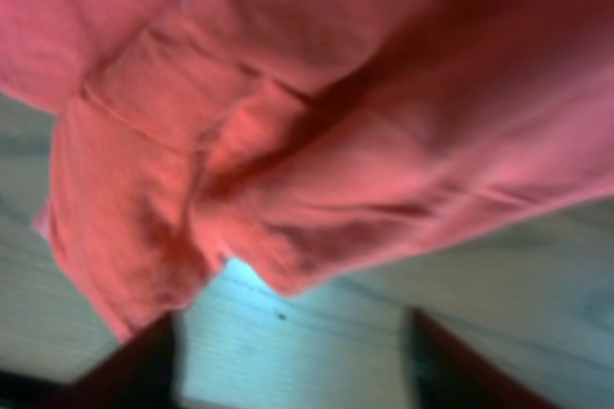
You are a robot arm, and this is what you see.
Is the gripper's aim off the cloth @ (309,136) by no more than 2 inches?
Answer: Yes
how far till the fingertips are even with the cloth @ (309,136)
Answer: Approx. 3.3 inches.
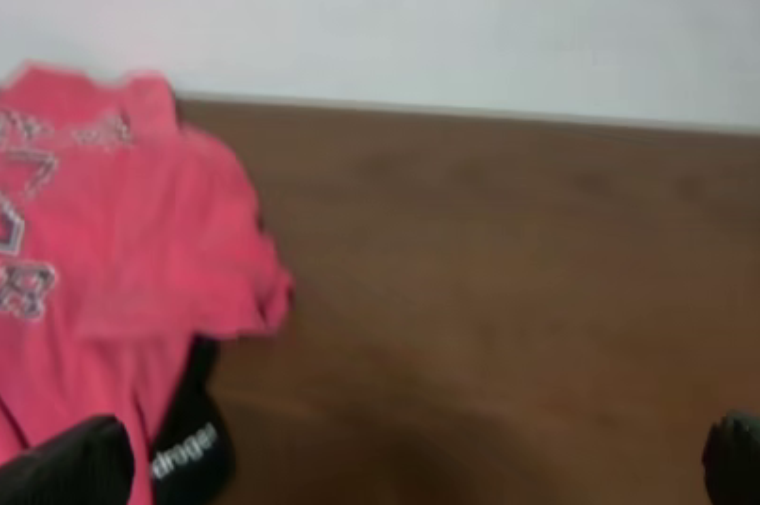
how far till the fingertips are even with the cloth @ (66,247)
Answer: Approx. 11.4 inches.
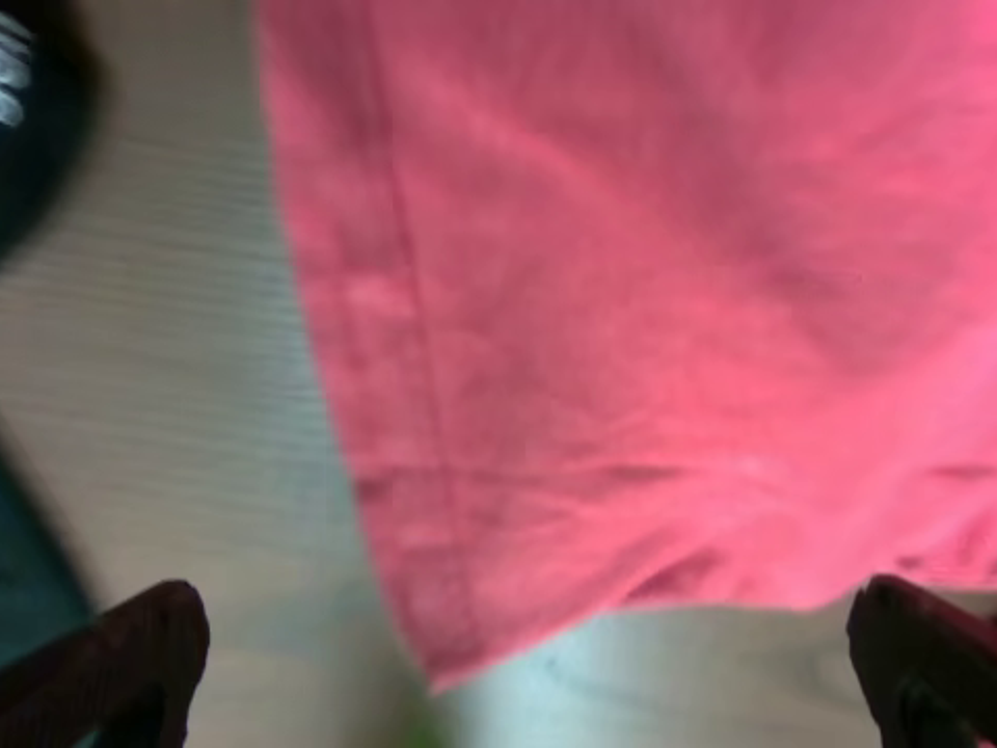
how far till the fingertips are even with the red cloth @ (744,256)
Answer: Approx. 4.2 inches.
